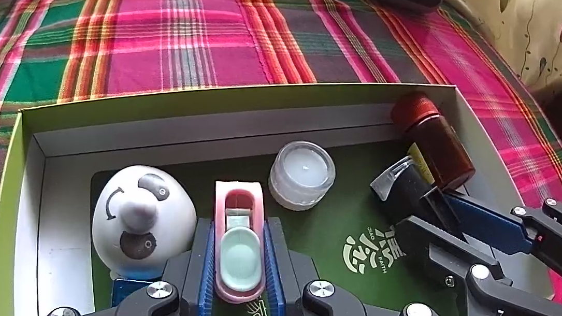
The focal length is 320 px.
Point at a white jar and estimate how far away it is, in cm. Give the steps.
Location: (303, 175)
Endpoints: (285, 208), (317, 145)
Size in the image = sqrt((317 - 285)^2 + (208 - 145)^2) = 71 px
Real size: about 3.1 cm
Distance from the camera = focal length * real size / size in the image = 320 * 3.1 / 71 = 14.0 cm
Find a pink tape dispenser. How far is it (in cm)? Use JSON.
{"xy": [239, 241], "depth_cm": 10.7}
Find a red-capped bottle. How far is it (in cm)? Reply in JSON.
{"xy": [432, 137], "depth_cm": 14.6}
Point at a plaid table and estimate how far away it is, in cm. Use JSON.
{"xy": [184, 27], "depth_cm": 21.5}
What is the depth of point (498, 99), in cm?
23.9
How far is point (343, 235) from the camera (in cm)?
13.7
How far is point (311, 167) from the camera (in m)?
0.14
